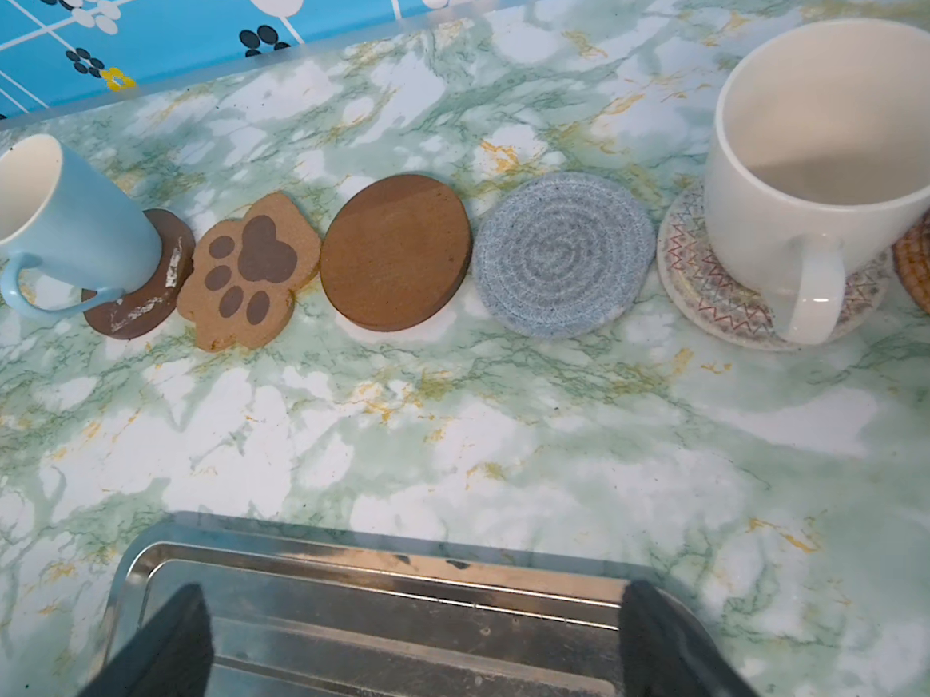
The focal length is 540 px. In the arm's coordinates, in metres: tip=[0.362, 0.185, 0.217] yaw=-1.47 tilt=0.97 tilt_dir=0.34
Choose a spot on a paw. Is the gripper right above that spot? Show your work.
Paw: pixel (246, 271)
Going straight down, the gripper lands at: (533, 605)
Gap right in the image: about -0.196 m
Gap up in the image: about 0.214 m
Image right, in the arm's axes = (cos(yaw), sin(yaw)) = (cos(-1.47), sin(-1.47)) = (0.101, -0.995)
Image up, in the arm's axes = (-sin(yaw), cos(yaw)) = (0.995, 0.101)
Move = gap right * image right + gap up * image up = -0.196 * (0.101, -0.995) + 0.214 * (0.995, 0.101) = (0.193, 0.217) m
Goal = tip + move = (0.362, 0.185) + (0.193, 0.217) = (0.555, 0.402) m
Length of the move = sqrt(0.193^2 + 0.217^2) = 0.290 m
Lined up (within 0.02 m)? 0.290 >= 0.02, so no
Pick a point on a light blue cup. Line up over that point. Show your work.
Light blue cup: pixel (63, 224)
Going straight down, the gripper lands at: (533, 605)
Gap right in the image: about -0.279 m
Gap up in the image: about 0.210 m
Image right, in the arm's axes = (cos(yaw), sin(yaw)) = (cos(-1.47), sin(-1.47)) = (0.101, -0.995)
Image up, in the arm's axes = (-sin(yaw), cos(yaw)) = (0.995, 0.101)
Move = gap right * image right + gap up * image up = -0.279 * (0.101, -0.995) + 0.210 * (0.995, 0.101) = (0.181, 0.299) m
Goal = tip + move = (0.362, 0.185) + (0.181, 0.299) = (0.543, 0.484) m
Length of the move = sqrt(0.181^2 + 0.299^2) = 0.350 m
Lined up before the move (within 0.02 m)? 0.350 >= 0.02, so no
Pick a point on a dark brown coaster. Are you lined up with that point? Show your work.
Dark brown coaster: pixel (141, 312)
Going straight down, the gripper lands at: (533, 605)
Gap right in the image: about -0.291 m
Gap up in the image: about 0.193 m
Image right, in the arm's axes = (cos(yaw), sin(yaw)) = (cos(-1.47), sin(-1.47)) = (0.101, -0.995)
Image up, in the arm's axes = (-sin(yaw), cos(yaw)) = (0.995, 0.101)
Move = gap right * image right + gap up * image up = -0.291 * (0.101, -0.995) + 0.193 * (0.995, 0.101) = (0.163, 0.309) m
Goal = tip + move = (0.362, 0.185) + (0.163, 0.309) = (0.525, 0.494) m
Length of the move = sqrt(0.163^2 + 0.309^2) = 0.349 m
Lined up (within 0.02 m)? 0.349 >= 0.02, so no
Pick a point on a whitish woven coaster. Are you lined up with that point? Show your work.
Whitish woven coaster: pixel (713, 305)
Going straight down, the gripper lands at: (533, 605)
Gap right in the image: about 0.109 m
Gap up in the image: about 0.136 m
Image right, in the arm's axes = (cos(yaw), sin(yaw)) = (cos(-1.47), sin(-1.47)) = (0.101, -0.995)
Image up, in the arm's axes = (-sin(yaw), cos(yaw)) = (0.995, 0.101)
Move = gap right * image right + gap up * image up = 0.109 * (0.101, -0.995) + 0.136 * (0.995, 0.101) = (0.146, -0.095) m
Goal = tip + move = (0.362, 0.185) + (0.146, -0.095) = (0.508, 0.090) m
Length of the move = sqrt(0.146^2 + (-0.095)^2) = 0.174 m
Lined up (within 0.02 m)? 0.174 >= 0.02, so no
